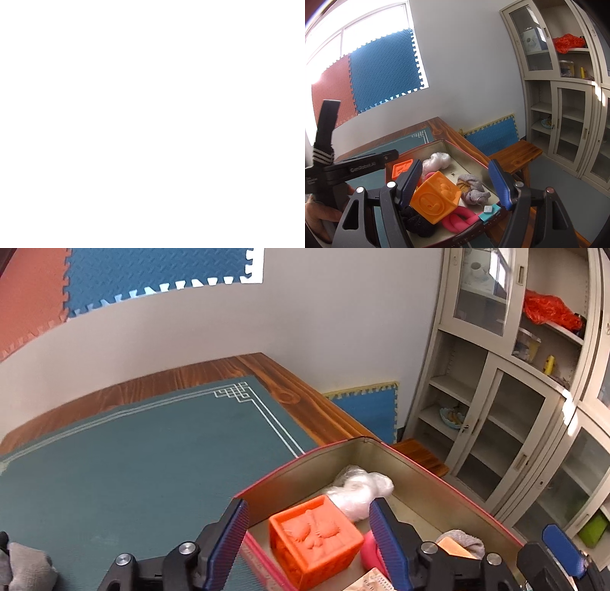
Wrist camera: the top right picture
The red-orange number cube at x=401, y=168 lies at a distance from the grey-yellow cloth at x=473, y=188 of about 16.2 centimetres.
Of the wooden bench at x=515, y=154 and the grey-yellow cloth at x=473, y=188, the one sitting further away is the wooden bench.
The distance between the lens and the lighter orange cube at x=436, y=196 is 13.0 centimetres.
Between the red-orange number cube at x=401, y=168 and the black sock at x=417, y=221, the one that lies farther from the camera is the red-orange number cube.
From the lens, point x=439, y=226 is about 13.7 centimetres away.
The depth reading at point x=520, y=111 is 111.1 centimetres.
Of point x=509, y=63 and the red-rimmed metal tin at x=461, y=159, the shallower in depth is the red-rimmed metal tin at x=461, y=159.
